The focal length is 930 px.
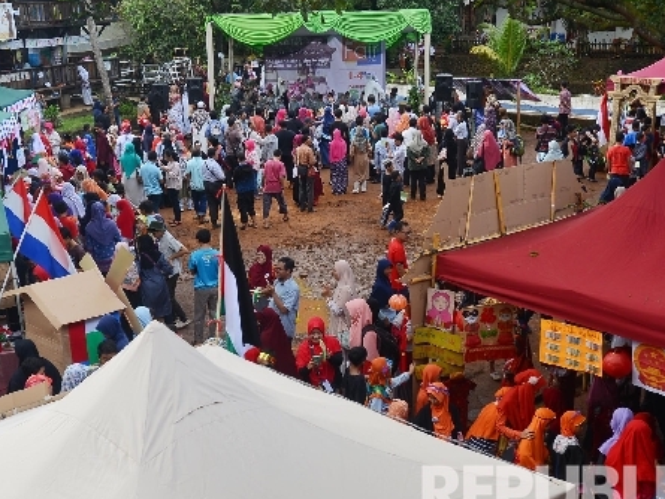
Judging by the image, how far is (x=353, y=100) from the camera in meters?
23.0

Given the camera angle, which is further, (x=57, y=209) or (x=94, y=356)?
(x=57, y=209)

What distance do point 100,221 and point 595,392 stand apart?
22.6ft

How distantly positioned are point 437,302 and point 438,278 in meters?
0.20

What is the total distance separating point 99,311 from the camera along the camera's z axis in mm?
8207

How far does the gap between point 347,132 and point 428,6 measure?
12531 millimetres

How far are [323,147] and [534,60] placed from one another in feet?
47.1

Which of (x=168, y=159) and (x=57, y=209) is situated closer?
(x=57, y=209)

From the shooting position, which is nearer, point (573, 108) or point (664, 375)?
point (664, 375)

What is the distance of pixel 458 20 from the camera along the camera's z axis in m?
32.2

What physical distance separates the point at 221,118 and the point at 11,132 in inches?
242

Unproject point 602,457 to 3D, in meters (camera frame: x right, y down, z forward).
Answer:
(1.90, 1.46, 6.49)

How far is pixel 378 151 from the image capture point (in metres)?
16.9

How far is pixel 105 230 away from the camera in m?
11.5

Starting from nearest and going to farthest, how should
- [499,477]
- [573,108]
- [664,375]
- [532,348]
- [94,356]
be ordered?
[499,477] < [664,375] < [94,356] < [532,348] < [573,108]

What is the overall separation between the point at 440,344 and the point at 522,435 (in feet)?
4.64

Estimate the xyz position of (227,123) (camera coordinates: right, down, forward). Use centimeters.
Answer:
(-205, -247, 1832)

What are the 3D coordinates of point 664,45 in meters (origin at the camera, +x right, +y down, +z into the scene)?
(3.02, -1.85, 8.52)

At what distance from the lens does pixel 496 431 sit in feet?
21.6

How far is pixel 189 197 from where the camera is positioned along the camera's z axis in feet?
58.0

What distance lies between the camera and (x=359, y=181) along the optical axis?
18.3 metres

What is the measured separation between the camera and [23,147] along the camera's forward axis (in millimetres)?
16788

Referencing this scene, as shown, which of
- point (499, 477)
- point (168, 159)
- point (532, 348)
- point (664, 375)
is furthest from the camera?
point (168, 159)
